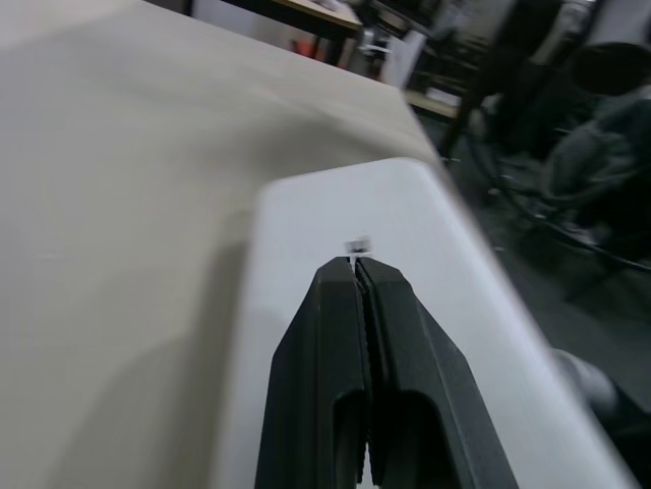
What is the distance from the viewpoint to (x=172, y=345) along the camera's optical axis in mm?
146

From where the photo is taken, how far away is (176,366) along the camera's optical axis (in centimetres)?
14.0

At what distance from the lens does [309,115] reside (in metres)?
0.384

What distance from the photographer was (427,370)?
61mm

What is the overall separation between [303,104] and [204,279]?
0.282m

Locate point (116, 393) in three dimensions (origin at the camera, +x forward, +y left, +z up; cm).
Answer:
(12.7, 6.7, -4.7)

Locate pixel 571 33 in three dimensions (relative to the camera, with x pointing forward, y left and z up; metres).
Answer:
(0.258, -0.161, 0.139)

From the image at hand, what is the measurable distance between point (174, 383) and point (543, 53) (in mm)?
303

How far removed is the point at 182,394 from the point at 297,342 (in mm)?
84

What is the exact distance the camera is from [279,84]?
0.436m

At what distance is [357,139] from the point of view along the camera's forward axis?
0.370 metres

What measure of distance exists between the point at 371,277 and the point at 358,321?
1.3 centimetres

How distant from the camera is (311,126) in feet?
1.193

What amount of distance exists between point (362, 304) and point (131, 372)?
0.100 meters

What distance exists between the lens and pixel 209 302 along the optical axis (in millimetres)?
166

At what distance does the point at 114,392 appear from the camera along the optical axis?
12.7cm

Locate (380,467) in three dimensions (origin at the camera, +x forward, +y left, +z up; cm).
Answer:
(6.5, -0.9, -3.6)
